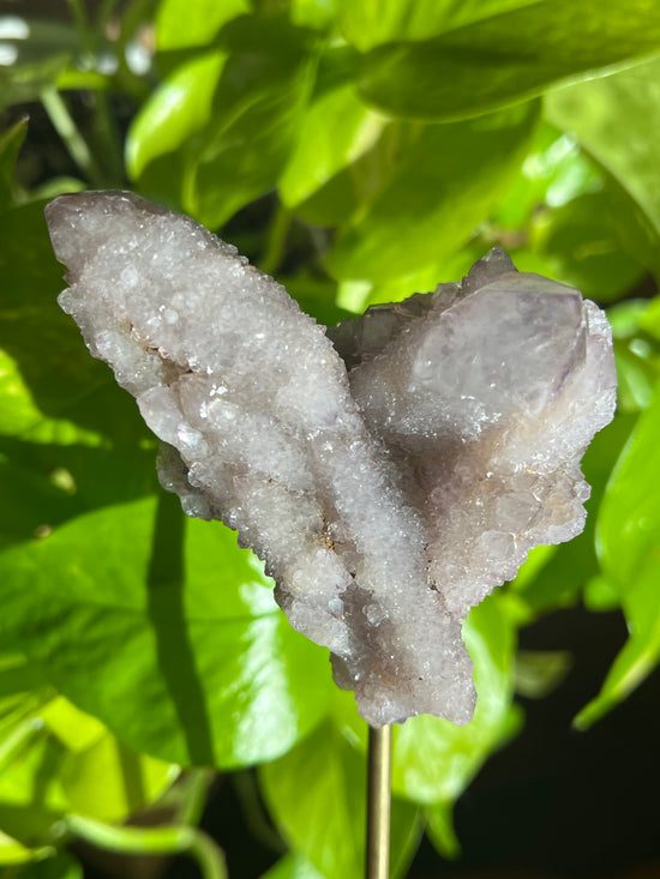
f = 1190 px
> How far is the sunlit leaf located at (328, 143) from me, looking through this camera?
a. 254 mm
b. 741 mm
c. 434 mm
a. 254 mm
> Please tell me the depth of the green leaf located at (469, 745) as seen from the camera.
a. 155 mm
b. 409 mm
c. 252 mm
d. 663 mm
c. 252 mm
> please estimate depth for the heart-shaped crystal located at (349, 432)
a. 69 mm
b. 235 mm
c. 104 mm
d. 157 mm
d. 157 mm
> What is the Euclidean distance between the sunlit leaf located at (328, 143) and the green leaf located at (469, 745)?
a. 131 mm
b. 200 mm
c. 86 mm
a. 131 mm
